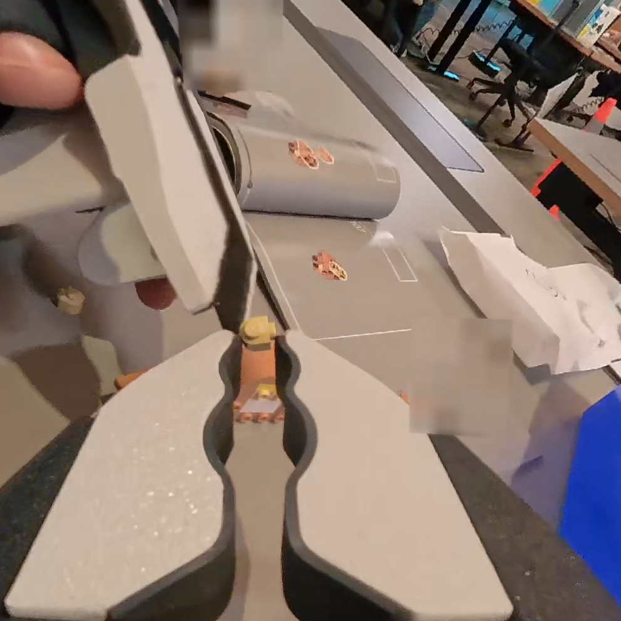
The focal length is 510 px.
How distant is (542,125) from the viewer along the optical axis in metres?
1.679

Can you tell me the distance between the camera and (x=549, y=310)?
13.77 inches

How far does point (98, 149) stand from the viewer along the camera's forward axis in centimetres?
12.2

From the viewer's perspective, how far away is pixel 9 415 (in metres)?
0.155

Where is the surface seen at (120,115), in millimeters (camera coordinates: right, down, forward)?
(-43, -42, 115)

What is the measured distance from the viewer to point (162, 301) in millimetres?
187

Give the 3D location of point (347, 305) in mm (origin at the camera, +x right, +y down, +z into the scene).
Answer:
(18, -1, 286)

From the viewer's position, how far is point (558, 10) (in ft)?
12.526

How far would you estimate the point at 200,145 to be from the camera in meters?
0.163

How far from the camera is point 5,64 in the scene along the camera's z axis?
4.54 inches

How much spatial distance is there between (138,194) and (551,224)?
563mm

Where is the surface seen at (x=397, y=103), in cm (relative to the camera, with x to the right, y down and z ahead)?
(8.9, -22.2, 60.4)

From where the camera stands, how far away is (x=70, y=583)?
59 millimetres
